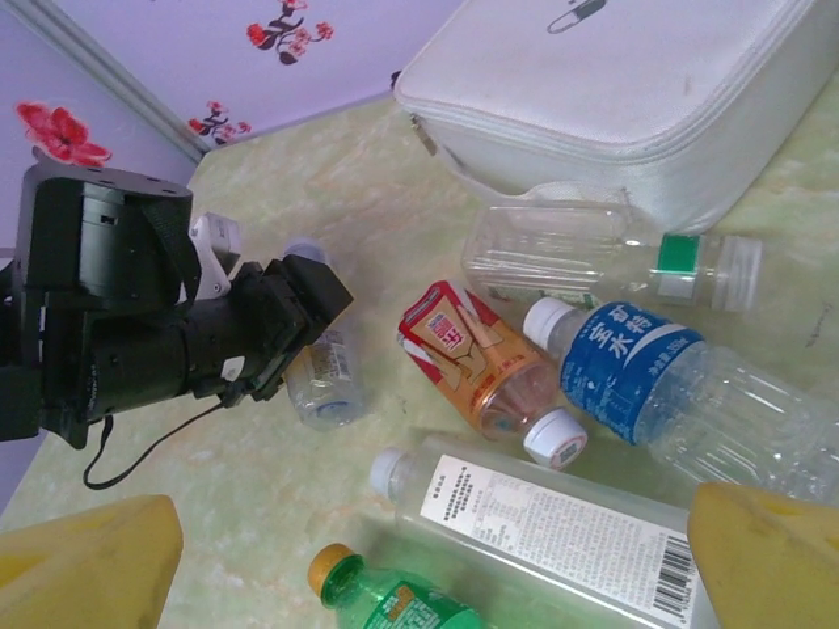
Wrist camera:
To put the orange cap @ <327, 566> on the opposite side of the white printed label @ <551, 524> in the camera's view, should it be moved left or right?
right
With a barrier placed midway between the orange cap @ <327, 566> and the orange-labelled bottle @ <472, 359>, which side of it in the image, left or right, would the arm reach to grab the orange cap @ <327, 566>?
left
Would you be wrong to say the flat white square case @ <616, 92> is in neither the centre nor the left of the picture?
no
